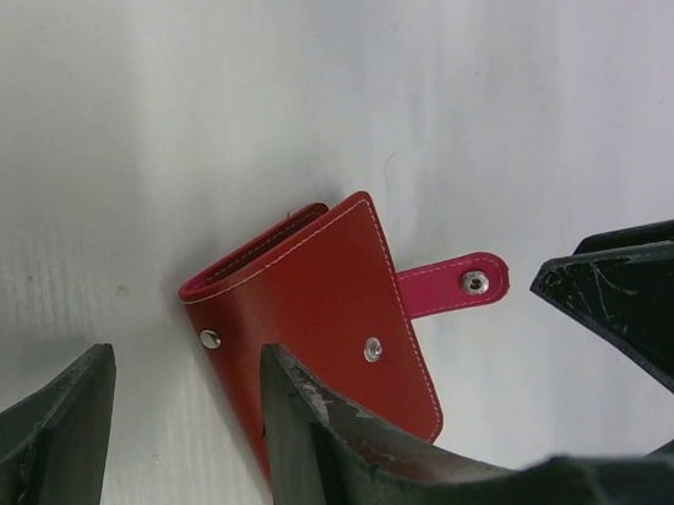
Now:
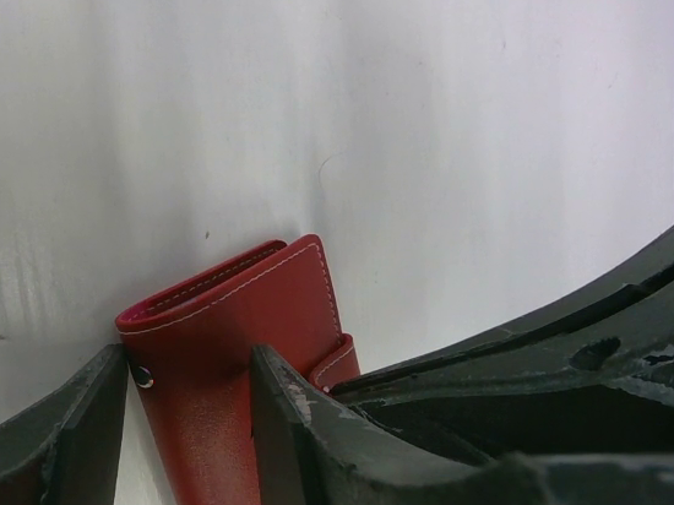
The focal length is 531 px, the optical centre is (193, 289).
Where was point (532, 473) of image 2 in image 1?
on the gripper
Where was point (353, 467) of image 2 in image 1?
on the gripper
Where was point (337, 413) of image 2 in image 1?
on the gripper
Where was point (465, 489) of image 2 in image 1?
on the gripper
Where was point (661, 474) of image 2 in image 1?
on the gripper
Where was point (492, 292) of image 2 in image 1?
hidden
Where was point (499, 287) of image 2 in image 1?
hidden
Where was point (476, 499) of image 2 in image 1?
on the gripper
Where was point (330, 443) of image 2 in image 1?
on the gripper
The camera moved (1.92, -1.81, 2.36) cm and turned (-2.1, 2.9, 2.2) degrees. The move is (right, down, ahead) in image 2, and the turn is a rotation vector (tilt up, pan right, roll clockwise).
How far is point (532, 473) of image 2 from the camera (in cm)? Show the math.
Same point in image 1: it moves with the camera, so can't triangulate
Depth by eye ≈ 3.3 cm
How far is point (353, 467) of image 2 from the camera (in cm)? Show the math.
Same point in image 1: it moves with the camera, so can't triangulate
Depth by eye ≈ 6.7 cm
